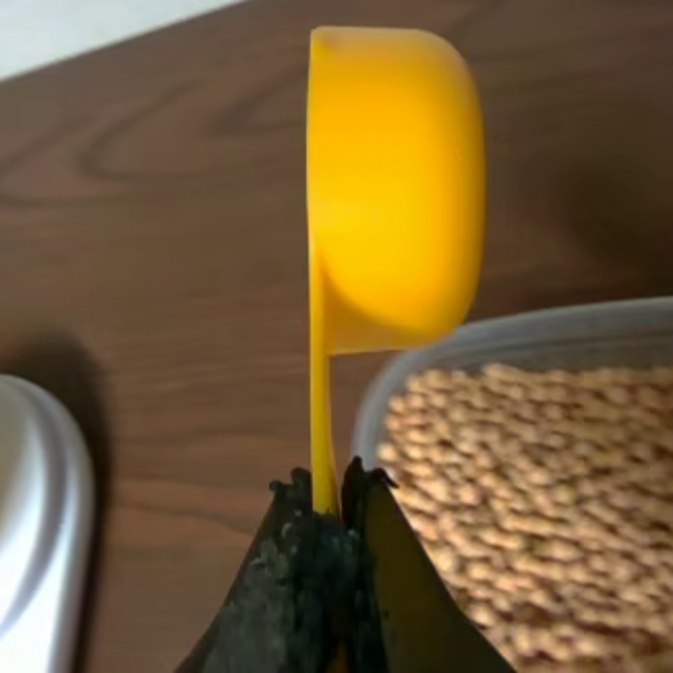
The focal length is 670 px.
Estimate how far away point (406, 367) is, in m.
0.223
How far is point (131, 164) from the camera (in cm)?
42.5
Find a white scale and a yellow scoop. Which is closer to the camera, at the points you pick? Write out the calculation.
White scale: at (9, 630), depth ≈ 29.0 cm
Yellow scoop: at (394, 166), depth ≈ 10.1 cm
Depths: 10.1 < 29.0
Closer: yellow scoop
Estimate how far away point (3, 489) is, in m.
0.304
